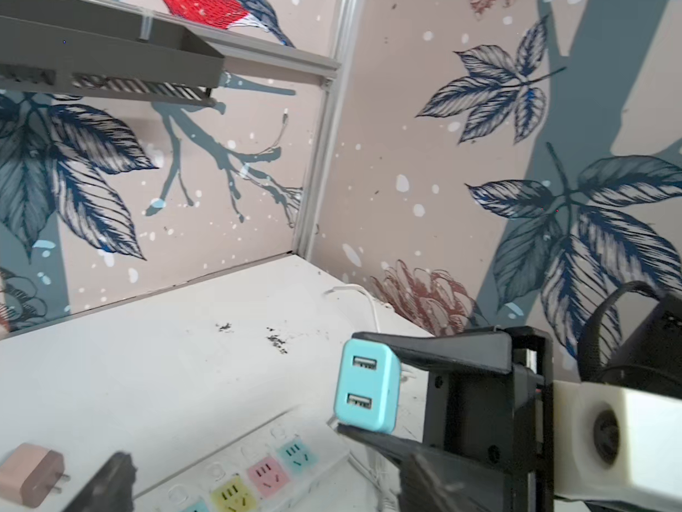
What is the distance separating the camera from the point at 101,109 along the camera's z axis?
49.5 cm

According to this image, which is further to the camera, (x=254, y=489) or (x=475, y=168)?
(x=475, y=168)

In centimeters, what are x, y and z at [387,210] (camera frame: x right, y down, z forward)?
(9.0, -9.1, 83.5)

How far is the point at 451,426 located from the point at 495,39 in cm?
61.0

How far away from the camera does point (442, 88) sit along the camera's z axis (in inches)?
28.24

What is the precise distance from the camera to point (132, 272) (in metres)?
0.624

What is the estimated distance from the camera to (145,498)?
311 millimetres

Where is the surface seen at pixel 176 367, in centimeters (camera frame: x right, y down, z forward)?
(-23.6, 15.0, 49.7)

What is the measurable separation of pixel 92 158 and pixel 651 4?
775 millimetres

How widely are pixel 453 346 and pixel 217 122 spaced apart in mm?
609

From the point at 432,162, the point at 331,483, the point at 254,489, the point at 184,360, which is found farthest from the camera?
the point at 432,162

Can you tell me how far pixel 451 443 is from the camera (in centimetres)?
24.1

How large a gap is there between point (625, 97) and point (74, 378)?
31.98 inches

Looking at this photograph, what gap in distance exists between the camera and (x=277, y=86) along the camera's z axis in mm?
750

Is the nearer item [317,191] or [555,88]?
[555,88]

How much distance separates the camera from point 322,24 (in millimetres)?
784

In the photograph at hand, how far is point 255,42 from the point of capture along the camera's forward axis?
62.4 cm

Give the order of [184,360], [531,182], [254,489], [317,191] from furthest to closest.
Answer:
[317,191] → [531,182] → [184,360] → [254,489]

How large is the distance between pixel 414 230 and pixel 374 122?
0.226 metres

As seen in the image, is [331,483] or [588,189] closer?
[331,483]

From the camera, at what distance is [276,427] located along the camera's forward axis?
16.73 inches

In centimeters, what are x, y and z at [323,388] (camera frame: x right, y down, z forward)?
(-3.1, 18.0, 55.2)

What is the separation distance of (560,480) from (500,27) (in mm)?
639
